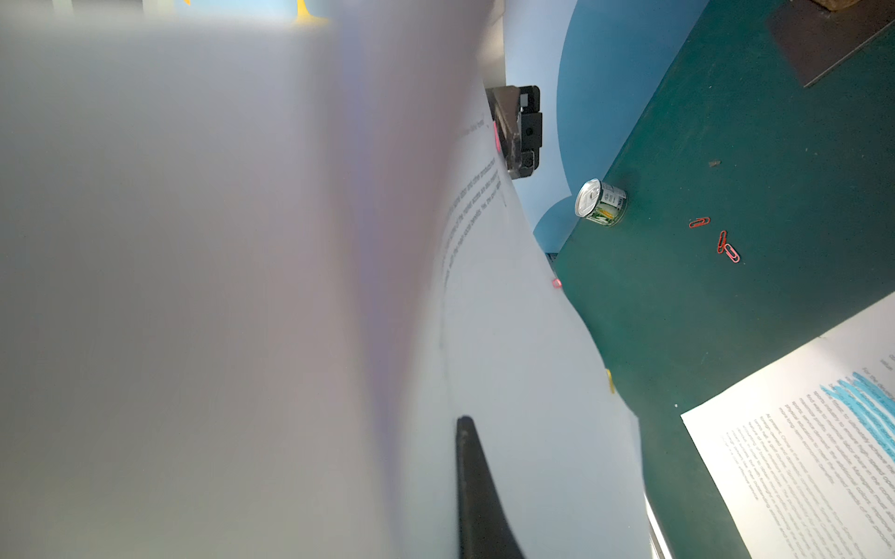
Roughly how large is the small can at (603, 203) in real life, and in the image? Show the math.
Physical span ≈ 9.2 cm
Edge pixels: (578, 193), (623, 212)
Span in pixels = √((623 - 578)² + (212 - 193)²) = 49 px
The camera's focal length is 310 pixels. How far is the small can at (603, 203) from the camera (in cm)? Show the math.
Depth = focal length × physical span / span in pixels = 310 × 9.2 / 49 = 58.2 cm
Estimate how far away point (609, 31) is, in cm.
60.4
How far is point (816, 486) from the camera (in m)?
0.267
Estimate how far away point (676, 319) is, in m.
0.436
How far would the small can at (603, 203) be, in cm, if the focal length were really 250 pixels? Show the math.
Depth = focal length × physical span / span in pixels = 250 × 9.2 / 49 = 46.9 cm
